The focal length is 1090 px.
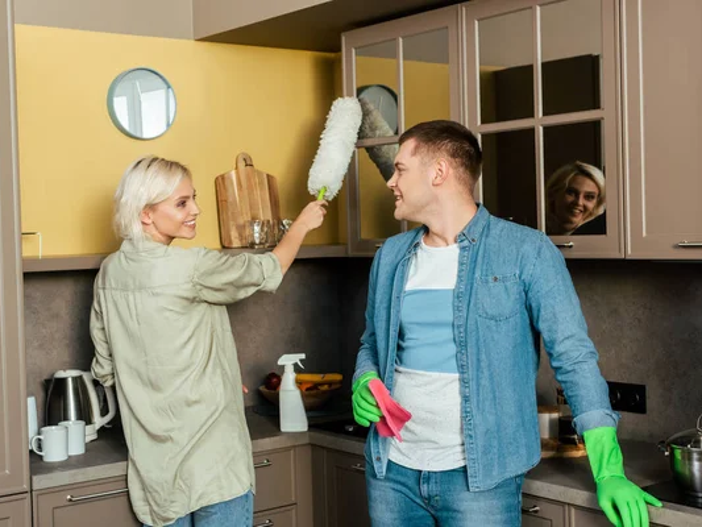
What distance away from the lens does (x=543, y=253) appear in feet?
8.23

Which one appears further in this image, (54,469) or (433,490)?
(54,469)

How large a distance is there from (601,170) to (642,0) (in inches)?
17.2

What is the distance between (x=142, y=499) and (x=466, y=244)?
1215mm

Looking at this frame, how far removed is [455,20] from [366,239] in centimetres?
82

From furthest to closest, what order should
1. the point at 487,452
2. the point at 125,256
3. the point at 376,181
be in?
1. the point at 376,181
2. the point at 125,256
3. the point at 487,452

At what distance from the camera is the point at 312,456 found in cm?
354

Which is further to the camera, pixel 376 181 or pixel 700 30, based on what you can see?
pixel 376 181

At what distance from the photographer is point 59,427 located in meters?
3.16

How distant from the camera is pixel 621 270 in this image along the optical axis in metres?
3.27

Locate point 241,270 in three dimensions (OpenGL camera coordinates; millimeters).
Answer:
(-298, -20, -2964)

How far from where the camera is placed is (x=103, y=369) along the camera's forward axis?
3.20 metres

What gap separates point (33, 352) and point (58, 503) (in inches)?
25.6

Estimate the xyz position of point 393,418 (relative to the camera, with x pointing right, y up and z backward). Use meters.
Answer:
(0.10, -0.36, -2.55)

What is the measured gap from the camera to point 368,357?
284 cm

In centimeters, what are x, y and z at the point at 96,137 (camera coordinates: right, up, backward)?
(-84, 42, -360)

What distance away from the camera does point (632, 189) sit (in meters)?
2.75

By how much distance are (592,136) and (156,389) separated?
1.36 meters

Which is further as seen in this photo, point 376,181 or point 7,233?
point 376,181

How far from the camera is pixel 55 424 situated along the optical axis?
11.0ft

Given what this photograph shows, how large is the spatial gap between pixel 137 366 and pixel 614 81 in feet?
4.87

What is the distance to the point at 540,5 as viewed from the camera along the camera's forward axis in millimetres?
2937

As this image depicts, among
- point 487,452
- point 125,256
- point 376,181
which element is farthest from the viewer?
point 376,181
